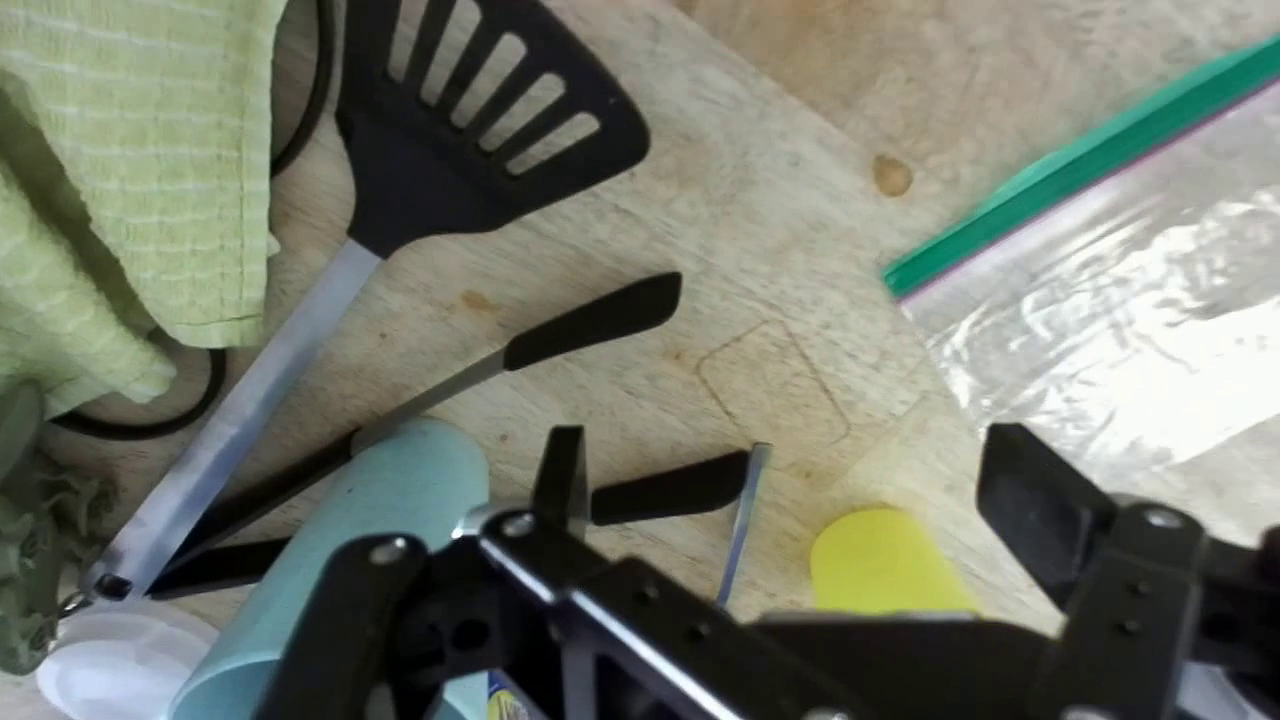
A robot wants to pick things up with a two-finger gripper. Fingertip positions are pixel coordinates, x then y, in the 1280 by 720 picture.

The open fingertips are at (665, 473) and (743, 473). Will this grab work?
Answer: No

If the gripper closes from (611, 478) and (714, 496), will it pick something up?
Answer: No

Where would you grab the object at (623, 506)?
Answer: [[672, 432], [691, 527]]

